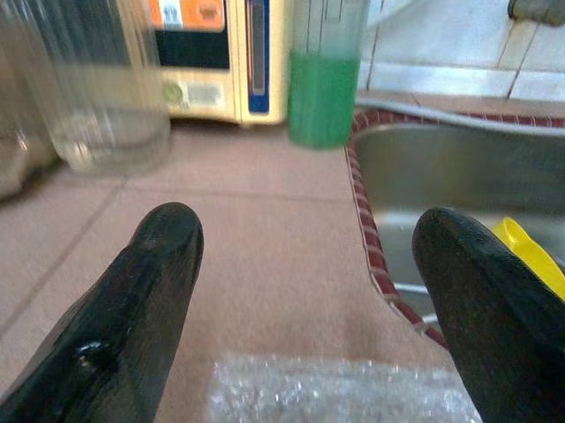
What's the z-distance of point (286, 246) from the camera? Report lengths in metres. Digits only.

0.227

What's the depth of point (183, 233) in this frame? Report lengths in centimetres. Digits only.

8.6

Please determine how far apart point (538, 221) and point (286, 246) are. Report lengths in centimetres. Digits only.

42.6

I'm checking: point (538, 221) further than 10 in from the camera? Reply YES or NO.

YES

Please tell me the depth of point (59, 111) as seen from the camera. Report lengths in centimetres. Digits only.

24.8

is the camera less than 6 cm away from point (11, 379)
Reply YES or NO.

NO

